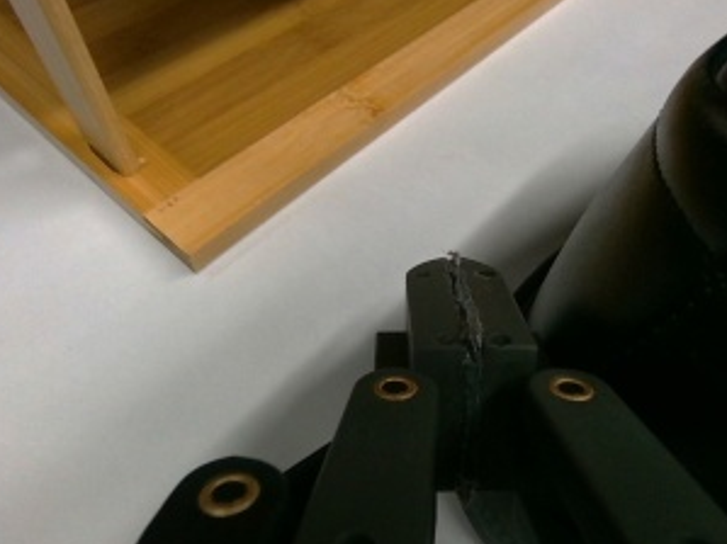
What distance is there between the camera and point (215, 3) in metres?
0.217

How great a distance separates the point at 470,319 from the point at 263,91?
0.138 metres

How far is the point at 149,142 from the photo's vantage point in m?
0.173

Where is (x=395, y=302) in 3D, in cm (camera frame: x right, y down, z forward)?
(1.0, 0.9, 15.7)

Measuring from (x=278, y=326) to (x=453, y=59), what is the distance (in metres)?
0.122

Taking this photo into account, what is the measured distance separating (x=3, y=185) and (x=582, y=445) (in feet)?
0.603

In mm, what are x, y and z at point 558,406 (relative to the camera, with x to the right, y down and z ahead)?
(25, 17, 66)

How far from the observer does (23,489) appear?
13.0 centimetres

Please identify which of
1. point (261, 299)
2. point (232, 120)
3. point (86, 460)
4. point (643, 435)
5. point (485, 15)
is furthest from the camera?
point (485, 15)

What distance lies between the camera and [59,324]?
150mm

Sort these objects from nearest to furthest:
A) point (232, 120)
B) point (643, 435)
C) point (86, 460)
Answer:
point (643, 435) → point (86, 460) → point (232, 120)

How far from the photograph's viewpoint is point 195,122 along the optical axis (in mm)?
182

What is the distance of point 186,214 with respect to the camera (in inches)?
6.18

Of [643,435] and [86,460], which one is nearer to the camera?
[643,435]

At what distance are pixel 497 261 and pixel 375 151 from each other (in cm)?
5.8

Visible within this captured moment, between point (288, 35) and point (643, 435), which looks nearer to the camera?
point (643, 435)

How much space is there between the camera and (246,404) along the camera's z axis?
0.141 m

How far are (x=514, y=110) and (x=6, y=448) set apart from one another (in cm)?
19.1

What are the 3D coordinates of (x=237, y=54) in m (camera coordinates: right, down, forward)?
(-0.047, -0.082, 0.201)

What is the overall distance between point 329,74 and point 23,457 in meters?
0.151

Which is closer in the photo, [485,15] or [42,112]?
[42,112]

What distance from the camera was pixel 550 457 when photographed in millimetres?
62

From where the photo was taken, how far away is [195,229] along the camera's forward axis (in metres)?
0.155
